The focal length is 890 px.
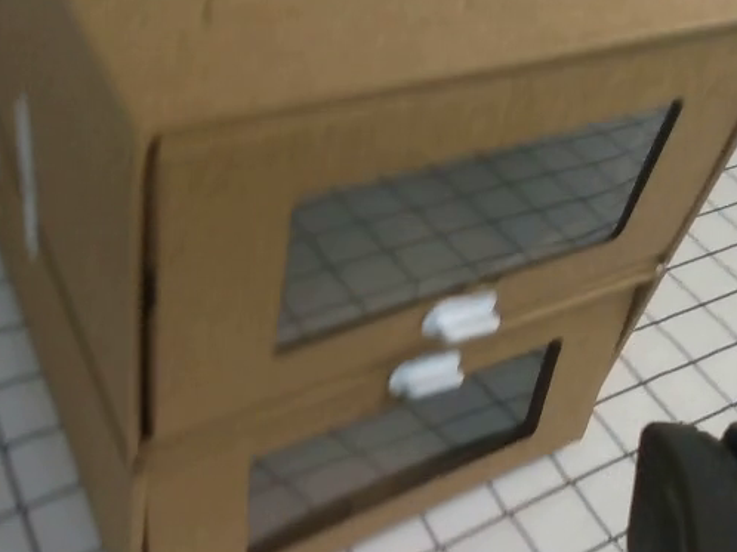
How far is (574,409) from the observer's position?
470 millimetres

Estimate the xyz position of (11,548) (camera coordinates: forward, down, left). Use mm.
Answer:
(420, 128, 167)

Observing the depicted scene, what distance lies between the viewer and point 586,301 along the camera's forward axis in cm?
39.5

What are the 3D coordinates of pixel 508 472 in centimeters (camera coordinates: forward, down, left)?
(48.6, 10.7, -7.6)

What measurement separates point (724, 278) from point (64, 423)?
44.5 cm

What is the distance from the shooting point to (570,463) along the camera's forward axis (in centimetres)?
49.8

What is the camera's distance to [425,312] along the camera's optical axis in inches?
13.64

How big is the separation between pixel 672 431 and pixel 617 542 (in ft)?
1.273

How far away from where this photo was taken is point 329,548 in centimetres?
43.0

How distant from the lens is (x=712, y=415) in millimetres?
540

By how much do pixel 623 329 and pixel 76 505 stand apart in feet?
0.921

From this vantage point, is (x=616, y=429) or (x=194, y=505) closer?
(x=194, y=505)

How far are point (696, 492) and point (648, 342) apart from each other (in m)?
0.504

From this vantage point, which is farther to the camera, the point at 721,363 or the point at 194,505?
the point at 721,363

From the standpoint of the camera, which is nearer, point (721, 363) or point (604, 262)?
point (604, 262)

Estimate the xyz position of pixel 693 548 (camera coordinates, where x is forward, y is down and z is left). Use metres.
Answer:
(0.083, 0.025, -0.030)

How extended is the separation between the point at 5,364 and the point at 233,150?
0.311 meters

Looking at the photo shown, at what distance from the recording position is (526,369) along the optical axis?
0.431 meters

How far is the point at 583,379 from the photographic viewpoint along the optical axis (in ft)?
1.481

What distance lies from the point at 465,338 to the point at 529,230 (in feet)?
0.167

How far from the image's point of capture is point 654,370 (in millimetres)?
558
